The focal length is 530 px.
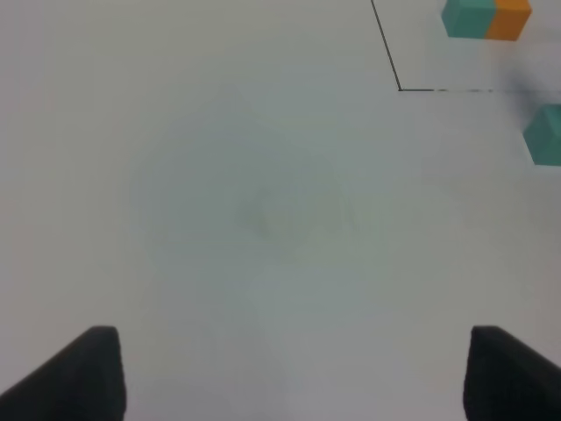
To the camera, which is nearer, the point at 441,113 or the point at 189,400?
the point at 189,400

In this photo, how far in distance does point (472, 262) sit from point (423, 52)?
23.7 cm

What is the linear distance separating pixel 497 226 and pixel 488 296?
63mm

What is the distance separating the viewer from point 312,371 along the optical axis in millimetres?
344

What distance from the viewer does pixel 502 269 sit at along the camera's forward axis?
0.40 meters

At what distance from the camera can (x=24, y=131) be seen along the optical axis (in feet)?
1.46

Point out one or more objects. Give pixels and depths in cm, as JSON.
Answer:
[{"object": "loose teal cube", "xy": [545, 133], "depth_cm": 44.1}]

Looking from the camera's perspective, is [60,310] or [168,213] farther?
[168,213]

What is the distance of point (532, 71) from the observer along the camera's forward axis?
1.723 ft

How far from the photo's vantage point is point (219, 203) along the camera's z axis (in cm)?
41.4

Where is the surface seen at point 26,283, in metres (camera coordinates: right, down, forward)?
(-0.172, 0.052, 0.367)

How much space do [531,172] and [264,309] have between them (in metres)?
0.26

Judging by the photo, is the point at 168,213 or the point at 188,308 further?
the point at 168,213

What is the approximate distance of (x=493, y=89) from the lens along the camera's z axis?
507mm

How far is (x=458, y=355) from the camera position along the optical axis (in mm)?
356

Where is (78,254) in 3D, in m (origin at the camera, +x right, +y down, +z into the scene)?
(-0.143, 0.034, 0.382)

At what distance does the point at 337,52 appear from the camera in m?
0.53

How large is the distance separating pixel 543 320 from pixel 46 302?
0.34m
